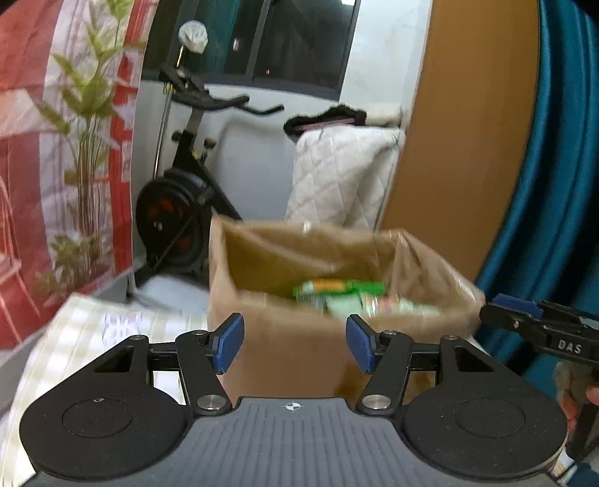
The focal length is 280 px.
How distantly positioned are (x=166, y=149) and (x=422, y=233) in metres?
1.348

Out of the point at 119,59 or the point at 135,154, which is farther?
the point at 135,154

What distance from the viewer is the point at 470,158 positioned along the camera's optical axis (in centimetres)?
56.1

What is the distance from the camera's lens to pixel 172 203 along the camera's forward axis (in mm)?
1177

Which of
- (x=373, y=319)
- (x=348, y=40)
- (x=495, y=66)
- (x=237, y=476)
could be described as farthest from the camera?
(x=348, y=40)

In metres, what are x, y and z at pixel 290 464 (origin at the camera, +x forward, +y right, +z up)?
(0.043, -0.002, -0.039)

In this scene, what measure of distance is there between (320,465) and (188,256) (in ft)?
4.514

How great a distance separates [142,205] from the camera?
1.250 meters

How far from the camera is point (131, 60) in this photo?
0.661 metres

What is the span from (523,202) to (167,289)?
1.492m

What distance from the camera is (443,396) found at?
0.058 meters

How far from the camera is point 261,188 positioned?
1.388 metres

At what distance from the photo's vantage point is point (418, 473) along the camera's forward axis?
0.038 meters

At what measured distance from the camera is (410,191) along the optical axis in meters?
0.638

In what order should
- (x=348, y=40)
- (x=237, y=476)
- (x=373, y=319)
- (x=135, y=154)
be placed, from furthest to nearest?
(x=135, y=154) > (x=348, y=40) > (x=373, y=319) > (x=237, y=476)

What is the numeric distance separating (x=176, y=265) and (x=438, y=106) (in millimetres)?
1322

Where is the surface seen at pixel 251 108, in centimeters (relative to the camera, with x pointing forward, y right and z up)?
(119.6, -22.0, 69.0)

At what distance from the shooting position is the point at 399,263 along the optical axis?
43.2 centimetres

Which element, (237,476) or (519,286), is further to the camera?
(519,286)

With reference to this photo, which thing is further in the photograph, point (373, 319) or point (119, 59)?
point (119, 59)

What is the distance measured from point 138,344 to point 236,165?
55.78 inches

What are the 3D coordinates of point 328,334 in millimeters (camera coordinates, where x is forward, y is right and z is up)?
(219, 23, -62)

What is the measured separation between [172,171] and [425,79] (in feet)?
3.460
